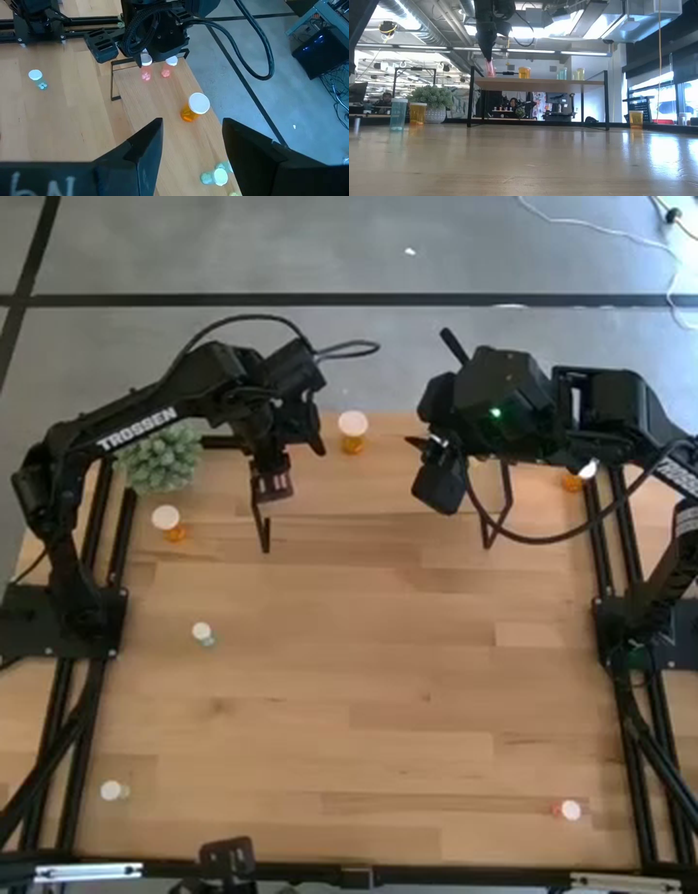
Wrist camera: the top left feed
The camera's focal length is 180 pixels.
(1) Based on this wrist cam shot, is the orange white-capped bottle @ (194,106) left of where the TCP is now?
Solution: No
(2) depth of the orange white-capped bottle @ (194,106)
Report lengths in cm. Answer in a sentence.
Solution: The depth of the orange white-capped bottle @ (194,106) is 34.4 centimeters.
